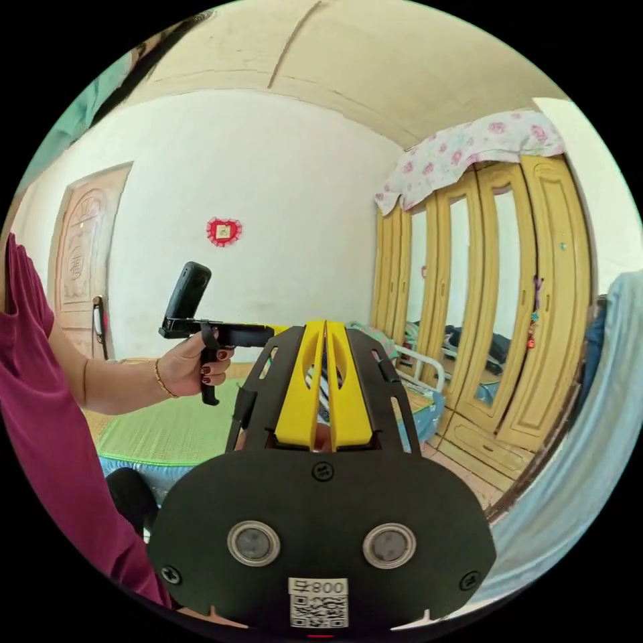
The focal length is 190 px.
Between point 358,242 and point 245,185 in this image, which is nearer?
point 245,185

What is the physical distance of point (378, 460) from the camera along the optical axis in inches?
1.86

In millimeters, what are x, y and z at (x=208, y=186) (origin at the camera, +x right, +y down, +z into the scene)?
(-1089, -1321, 1272)

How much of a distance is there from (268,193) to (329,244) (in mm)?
809

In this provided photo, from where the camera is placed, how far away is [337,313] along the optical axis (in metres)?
2.14

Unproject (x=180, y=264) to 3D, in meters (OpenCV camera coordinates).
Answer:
(-1.326, -0.578, 1.381)

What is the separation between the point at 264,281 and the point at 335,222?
97.0 centimetres

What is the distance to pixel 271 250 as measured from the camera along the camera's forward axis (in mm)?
1684

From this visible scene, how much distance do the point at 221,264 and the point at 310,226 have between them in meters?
0.94

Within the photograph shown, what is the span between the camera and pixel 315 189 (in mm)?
1638

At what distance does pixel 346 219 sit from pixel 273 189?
0.83 meters

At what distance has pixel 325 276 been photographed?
1963mm

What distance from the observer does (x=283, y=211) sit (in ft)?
5.29

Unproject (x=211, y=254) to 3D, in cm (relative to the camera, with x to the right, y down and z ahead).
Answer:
(-103.8, -67.7, 148.2)

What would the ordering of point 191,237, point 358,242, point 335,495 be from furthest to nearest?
point 358,242, point 191,237, point 335,495

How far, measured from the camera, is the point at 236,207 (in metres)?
1.44

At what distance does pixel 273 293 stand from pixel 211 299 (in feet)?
1.98

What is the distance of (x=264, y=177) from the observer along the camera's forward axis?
143.2 cm

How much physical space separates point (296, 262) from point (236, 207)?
80.0 cm

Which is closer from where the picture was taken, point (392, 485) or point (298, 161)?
point (392, 485)

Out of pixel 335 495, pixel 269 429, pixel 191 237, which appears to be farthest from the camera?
pixel 191 237

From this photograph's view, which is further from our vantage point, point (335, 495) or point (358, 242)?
point (358, 242)

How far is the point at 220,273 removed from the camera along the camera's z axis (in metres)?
1.56
